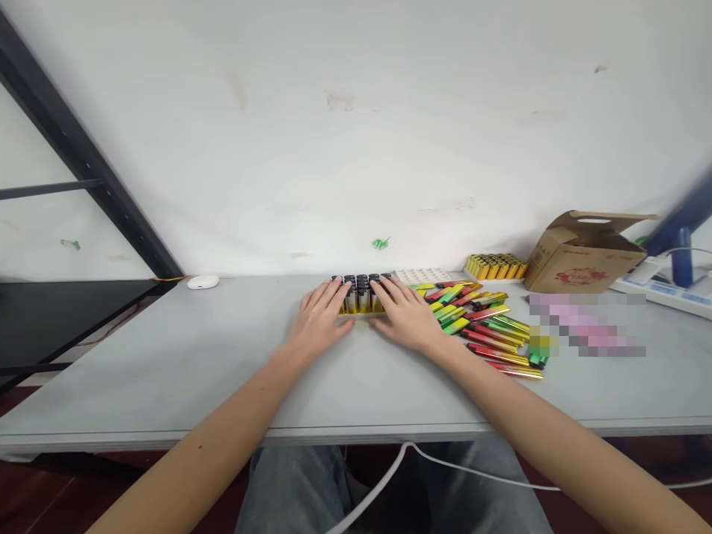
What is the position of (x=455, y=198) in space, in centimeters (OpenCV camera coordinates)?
(20.4, -18.5, 47.7)

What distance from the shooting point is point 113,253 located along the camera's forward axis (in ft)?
1.919

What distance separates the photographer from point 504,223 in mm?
514

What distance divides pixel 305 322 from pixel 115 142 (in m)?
0.535

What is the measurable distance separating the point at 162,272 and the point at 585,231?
36.96 inches

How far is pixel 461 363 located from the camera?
0.285 metres

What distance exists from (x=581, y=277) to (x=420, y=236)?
333 mm

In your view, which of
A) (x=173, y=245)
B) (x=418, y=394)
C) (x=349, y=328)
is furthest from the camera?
(x=173, y=245)

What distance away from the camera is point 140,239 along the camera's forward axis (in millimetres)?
517

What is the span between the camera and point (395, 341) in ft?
1.161

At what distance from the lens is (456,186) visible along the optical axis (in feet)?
1.501

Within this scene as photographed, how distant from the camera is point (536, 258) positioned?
500 mm

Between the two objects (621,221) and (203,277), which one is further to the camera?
(203,277)

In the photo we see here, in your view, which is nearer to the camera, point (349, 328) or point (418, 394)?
point (418, 394)

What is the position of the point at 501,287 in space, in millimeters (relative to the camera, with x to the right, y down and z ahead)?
(326, 61, 517)

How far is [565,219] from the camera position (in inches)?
17.76

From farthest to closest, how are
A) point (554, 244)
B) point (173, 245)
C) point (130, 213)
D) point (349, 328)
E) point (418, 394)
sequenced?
point (173, 245)
point (130, 213)
point (554, 244)
point (349, 328)
point (418, 394)

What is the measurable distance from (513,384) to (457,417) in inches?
3.24

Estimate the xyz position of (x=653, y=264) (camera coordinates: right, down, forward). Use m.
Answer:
(0.611, -0.006, 0.468)

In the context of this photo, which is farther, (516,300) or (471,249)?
(471,249)

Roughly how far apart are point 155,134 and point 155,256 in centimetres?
31.8

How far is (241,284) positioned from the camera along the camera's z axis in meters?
0.612

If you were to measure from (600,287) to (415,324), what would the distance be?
1.406 feet
